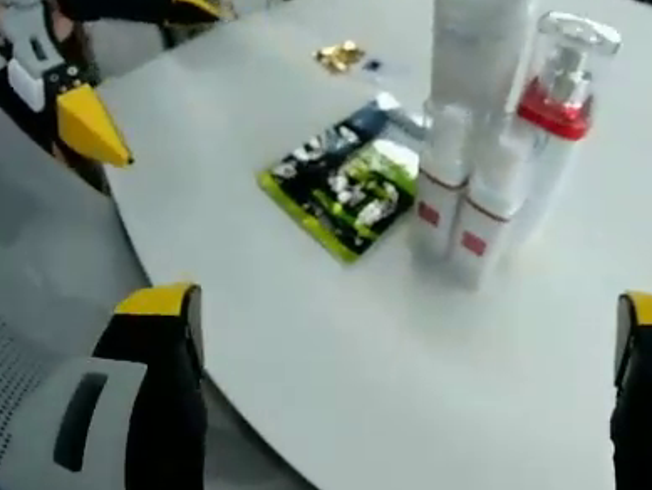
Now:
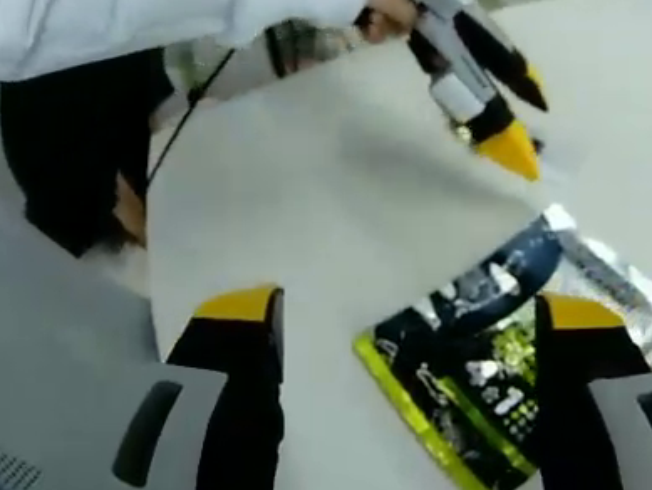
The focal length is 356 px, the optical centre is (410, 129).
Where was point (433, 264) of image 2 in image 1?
[303, 129]
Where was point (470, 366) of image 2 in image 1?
[330, 181]
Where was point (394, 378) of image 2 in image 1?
[283, 192]
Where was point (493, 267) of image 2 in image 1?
[342, 129]
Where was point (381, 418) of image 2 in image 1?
[278, 219]
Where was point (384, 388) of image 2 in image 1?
[275, 199]
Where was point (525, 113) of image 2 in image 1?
[369, 46]
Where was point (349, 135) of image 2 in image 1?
[244, 69]
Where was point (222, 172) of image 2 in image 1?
[153, 105]
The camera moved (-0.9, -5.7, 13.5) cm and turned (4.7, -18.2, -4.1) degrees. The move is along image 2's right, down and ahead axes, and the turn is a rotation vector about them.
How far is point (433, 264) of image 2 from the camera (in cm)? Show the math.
In image 1: (303, 129)
Lens distortion: too large to triangulate
Estimated depth ≈ 21.3 cm
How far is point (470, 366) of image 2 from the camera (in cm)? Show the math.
In image 1: (330, 181)
Lens distortion: too large to triangulate
Estimated depth ≈ 15.1 cm
